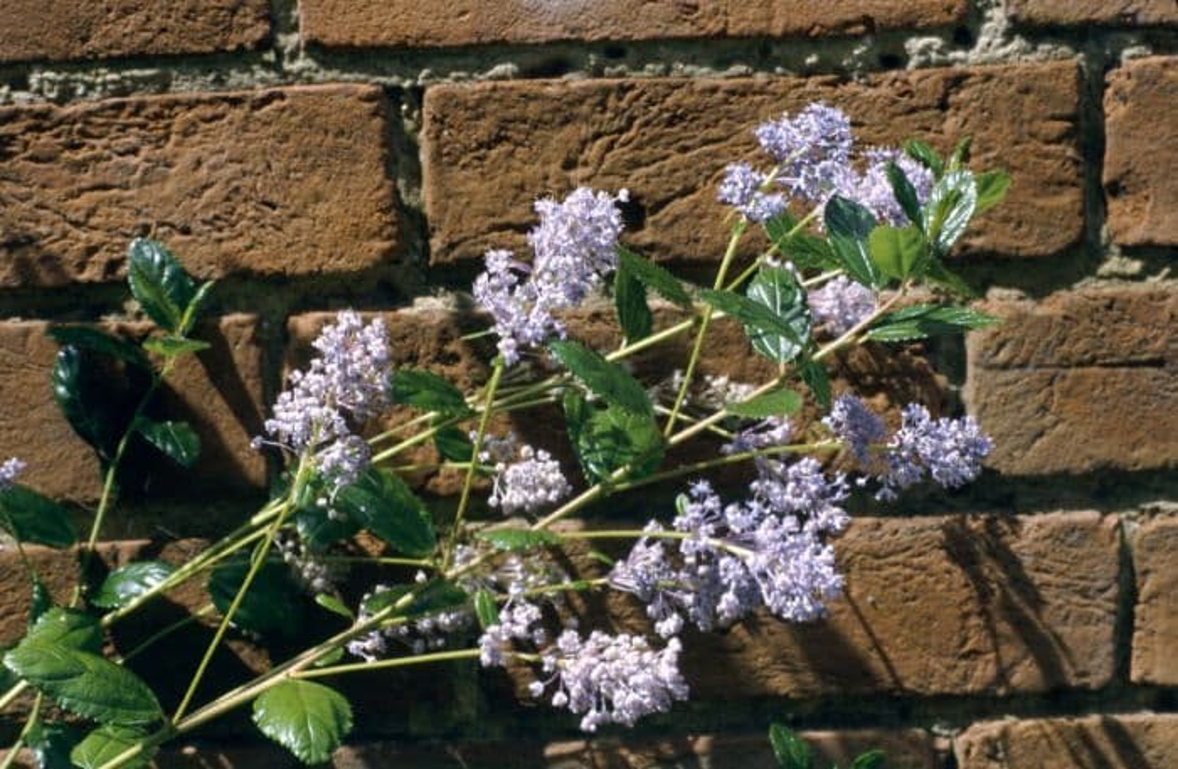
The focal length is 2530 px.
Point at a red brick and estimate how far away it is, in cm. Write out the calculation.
Pixel: (717, 133)
Opposite edges: (424, 159), (1076, 138)
Size in the image = √((1076 − 424)² + (159 − 138)²) = 652 px
Physical size ≈ 22.2 cm
Depth = focal length × physical size ÷ size in the image = 2530 × 22.2 ÷ 652 = 86.1 cm
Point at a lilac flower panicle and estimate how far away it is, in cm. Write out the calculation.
Pixel: (842, 305)
Opposite edges: (810, 310), (874, 298)
Size in the image = √((874 − 810)² + (310 − 298)²) = 65 px
Physical size ≈ 2.2 cm
Depth = focal length × physical size ÷ size in the image = 2530 × 2.2 ÷ 65 = 85.6 cm
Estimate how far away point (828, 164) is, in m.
0.812
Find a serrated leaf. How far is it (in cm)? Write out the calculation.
Pixel: (603, 376)
Opposite edges: (549, 342), (653, 413)
Size in the image = √((653 − 549)² + (413 − 342)²) = 126 px
Physical size ≈ 3.9 cm
Depth = focal length × physical size ÷ size in the image = 2530 × 3.9 ÷ 126 = 78.3 cm
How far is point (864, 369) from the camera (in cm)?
87.2
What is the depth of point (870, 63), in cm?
86.6
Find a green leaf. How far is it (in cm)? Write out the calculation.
Pixel: (928, 322)
Opposite edges: (867, 332), (997, 318)
Size in the image = √((997 − 867)² + (332 − 318)²) = 131 px
Physical size ≈ 4.1 cm
Depth = focal length × physical size ÷ size in the image = 2530 × 4.1 ÷ 131 = 79.2 cm
